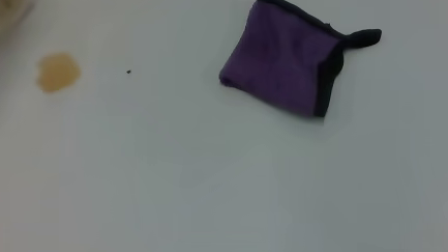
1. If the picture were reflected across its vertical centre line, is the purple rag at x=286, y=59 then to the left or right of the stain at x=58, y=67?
left
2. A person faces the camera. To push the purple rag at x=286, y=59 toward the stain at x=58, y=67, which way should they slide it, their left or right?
right
